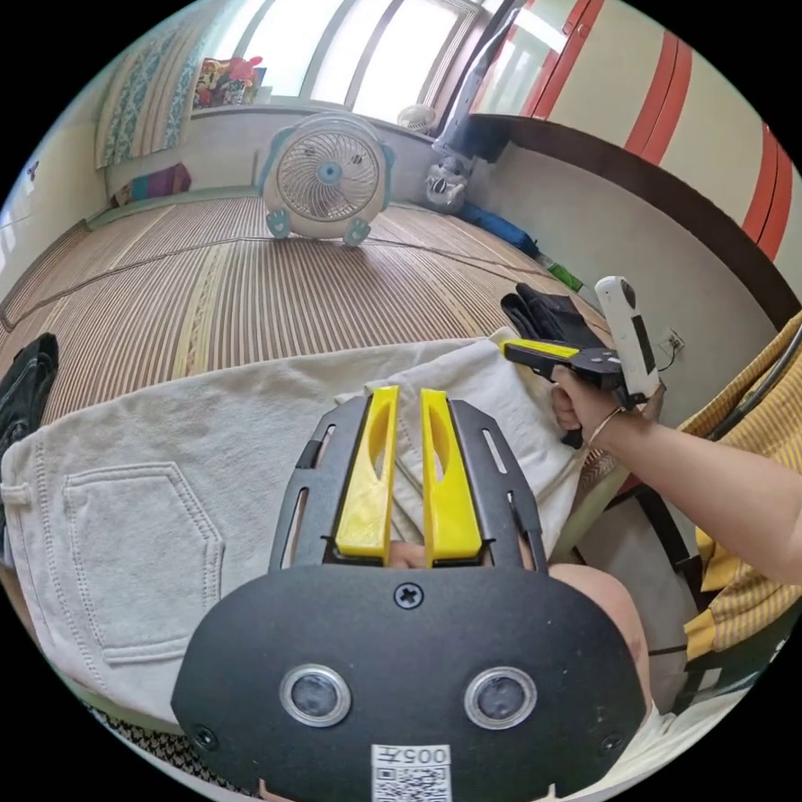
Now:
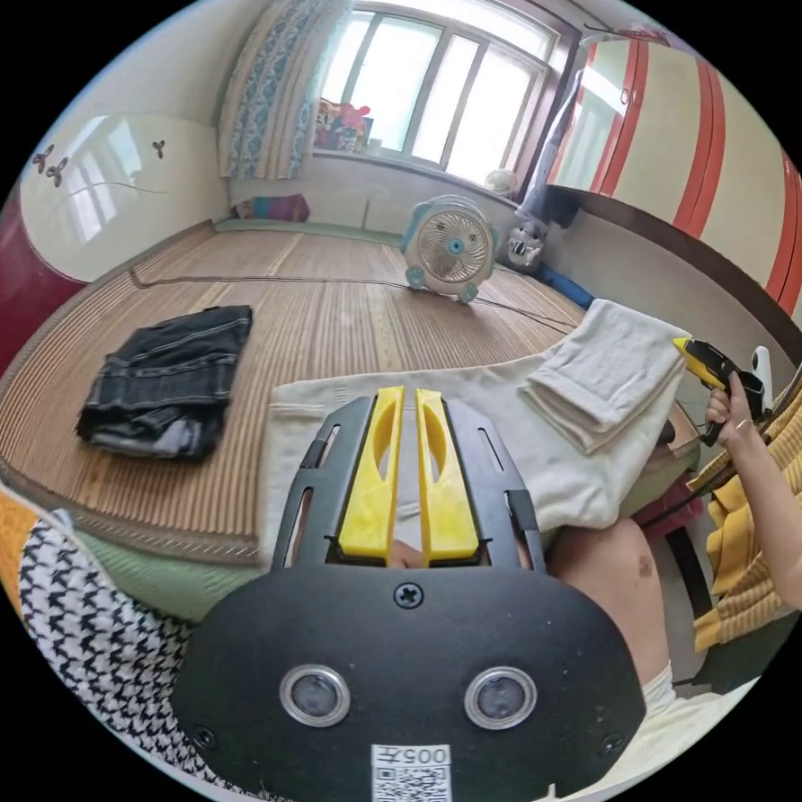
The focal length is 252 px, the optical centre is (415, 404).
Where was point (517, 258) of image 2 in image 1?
[436, 197]
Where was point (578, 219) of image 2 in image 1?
[507, 153]
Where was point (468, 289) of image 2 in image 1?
[355, 227]
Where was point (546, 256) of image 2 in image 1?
[471, 194]
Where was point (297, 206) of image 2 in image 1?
[177, 177]
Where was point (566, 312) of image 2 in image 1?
[496, 251]
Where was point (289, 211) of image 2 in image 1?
[169, 184]
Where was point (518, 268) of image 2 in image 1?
[438, 208]
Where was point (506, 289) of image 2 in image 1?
[419, 229]
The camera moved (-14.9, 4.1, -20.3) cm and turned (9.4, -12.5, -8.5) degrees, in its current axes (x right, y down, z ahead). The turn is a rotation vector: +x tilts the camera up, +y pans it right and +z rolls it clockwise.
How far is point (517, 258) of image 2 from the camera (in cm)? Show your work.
Match in image 1: (436, 197)
Lens distortion: too large to triangulate
Depth ≈ 166.0 cm
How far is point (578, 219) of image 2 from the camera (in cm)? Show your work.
Match in image 1: (507, 153)
Lens distortion: too large to triangulate
Depth ≈ 146.8 cm
